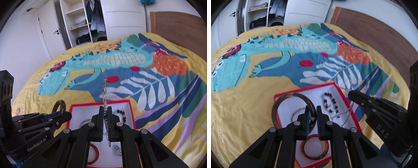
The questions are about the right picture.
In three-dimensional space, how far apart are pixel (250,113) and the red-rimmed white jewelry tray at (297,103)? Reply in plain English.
approx 0.154 m

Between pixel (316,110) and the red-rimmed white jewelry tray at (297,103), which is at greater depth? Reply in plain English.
That's the red-rimmed white jewelry tray at (297,103).

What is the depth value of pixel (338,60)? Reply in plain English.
Pixel (338,60) sits about 0.425 m away.

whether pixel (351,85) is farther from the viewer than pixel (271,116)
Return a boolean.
true

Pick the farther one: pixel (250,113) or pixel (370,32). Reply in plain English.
Pixel (370,32).

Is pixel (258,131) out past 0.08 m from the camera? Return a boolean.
true

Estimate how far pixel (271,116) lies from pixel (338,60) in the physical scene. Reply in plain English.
Straight line: 0.430 m.

